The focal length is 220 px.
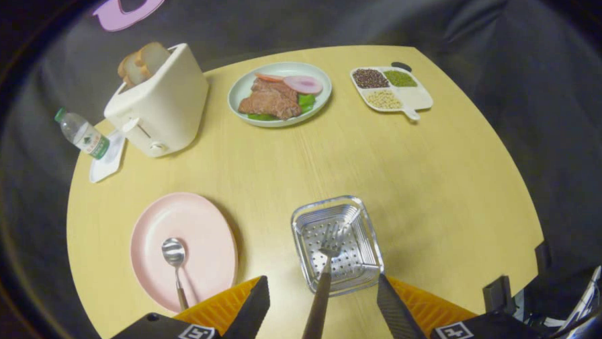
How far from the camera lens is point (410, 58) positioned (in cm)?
55.1

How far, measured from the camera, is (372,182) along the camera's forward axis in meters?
0.341

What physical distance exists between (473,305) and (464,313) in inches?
11.06

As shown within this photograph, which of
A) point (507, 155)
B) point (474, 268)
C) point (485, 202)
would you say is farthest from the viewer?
point (507, 155)

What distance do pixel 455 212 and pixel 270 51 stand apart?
0.705m

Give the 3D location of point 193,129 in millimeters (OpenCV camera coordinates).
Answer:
(-209, -93, 386)

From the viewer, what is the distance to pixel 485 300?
194 mm

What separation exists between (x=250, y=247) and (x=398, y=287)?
0.792 feet

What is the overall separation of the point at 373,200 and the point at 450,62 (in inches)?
30.88

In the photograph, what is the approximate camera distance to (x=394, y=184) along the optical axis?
13.23 inches

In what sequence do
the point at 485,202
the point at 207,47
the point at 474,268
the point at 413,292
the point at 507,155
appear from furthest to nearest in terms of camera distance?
the point at 207,47
the point at 507,155
the point at 485,202
the point at 474,268
the point at 413,292

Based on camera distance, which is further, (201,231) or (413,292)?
(201,231)

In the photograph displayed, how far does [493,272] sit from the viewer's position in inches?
8.55

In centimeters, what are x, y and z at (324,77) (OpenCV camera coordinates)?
(4.5, -23.2, 44.4)

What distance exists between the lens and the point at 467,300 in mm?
204

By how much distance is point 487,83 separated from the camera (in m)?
0.561

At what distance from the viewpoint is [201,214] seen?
31.5 cm

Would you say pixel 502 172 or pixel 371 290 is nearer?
pixel 371 290

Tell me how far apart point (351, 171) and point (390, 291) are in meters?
0.265

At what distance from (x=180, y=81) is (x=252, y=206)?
300mm

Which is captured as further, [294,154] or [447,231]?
[294,154]

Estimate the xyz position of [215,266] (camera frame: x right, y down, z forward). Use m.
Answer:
(-0.131, 0.157, 0.278)

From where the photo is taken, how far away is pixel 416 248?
0.899ft
